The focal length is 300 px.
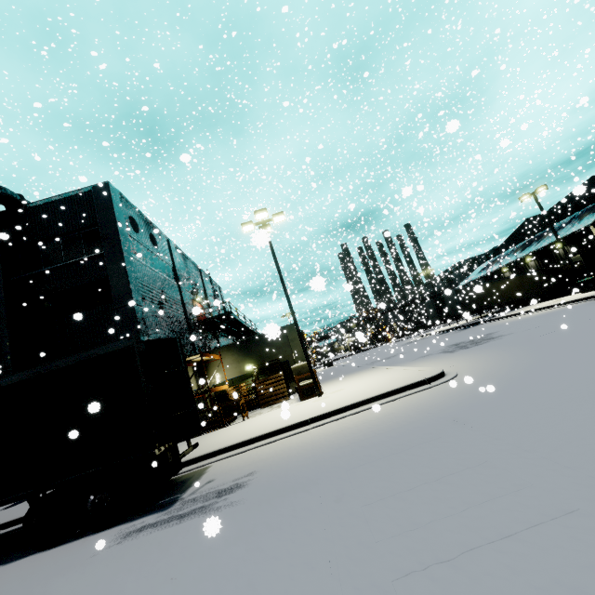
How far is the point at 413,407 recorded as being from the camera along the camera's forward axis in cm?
815

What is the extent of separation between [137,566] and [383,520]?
3775 mm

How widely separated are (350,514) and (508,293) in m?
37.5

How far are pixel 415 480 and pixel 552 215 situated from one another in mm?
44669

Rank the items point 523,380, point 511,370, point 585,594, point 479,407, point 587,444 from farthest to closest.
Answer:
point 511,370
point 523,380
point 479,407
point 587,444
point 585,594

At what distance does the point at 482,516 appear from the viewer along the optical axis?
3098mm

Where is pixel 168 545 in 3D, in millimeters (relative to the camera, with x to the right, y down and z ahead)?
(-2078, 3998, 4801)

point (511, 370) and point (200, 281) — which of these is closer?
point (511, 370)

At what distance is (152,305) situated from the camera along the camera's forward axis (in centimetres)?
1823

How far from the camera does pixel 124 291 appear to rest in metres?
15.7

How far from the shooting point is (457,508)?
3363mm

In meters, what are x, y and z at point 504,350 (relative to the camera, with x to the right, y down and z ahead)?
(8.59, 2.18, 12.36)

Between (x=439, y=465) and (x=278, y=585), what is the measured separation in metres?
2.76

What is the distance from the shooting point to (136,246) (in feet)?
62.0

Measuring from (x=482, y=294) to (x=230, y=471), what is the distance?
34.5m

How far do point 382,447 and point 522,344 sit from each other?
32.5 feet

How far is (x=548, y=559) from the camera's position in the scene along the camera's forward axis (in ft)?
7.79

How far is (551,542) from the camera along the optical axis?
2.52 m

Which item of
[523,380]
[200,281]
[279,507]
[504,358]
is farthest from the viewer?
[200,281]

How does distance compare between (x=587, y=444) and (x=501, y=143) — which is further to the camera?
(x=501, y=143)

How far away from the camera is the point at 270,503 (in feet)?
16.7

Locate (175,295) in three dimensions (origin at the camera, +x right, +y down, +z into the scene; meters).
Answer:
(-9.38, -0.18, 22.83)

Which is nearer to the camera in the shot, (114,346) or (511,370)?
(114,346)
